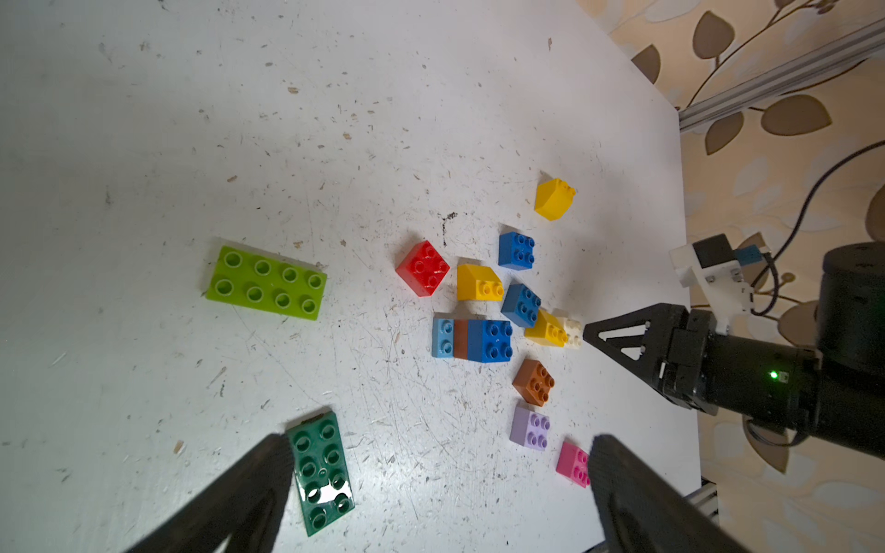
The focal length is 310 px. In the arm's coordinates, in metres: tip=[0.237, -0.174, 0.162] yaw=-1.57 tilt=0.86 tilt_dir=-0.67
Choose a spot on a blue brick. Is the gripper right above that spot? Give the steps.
Blue brick: at (514, 244)
Where the gripper would land: (315, 386)
Error right in the image ≈ 0.179 m
Error up in the image ≈ 0.117 m
Image right, in the arm's axes = (cos(yaw), sin(yaw)) = (cos(-1.57), sin(-1.57)) = (0.001, -1.000)
Image up, in the arm's axes = (-sin(yaw), cos(yaw)) = (1.000, 0.001)
Move = error right × image right + error up × image up = 0.179 × (0.001, -1.000) + 0.117 × (1.000, 0.001) = (0.117, -0.179) m
Target = tip + move = (0.237, -0.174) + (0.117, -0.179) = (0.354, -0.353) m
Distance to move = √(0.117² + (-0.179)²) = 0.214 m
Lined up (within 0.02 m)? 0.214 ≥ 0.02, so no
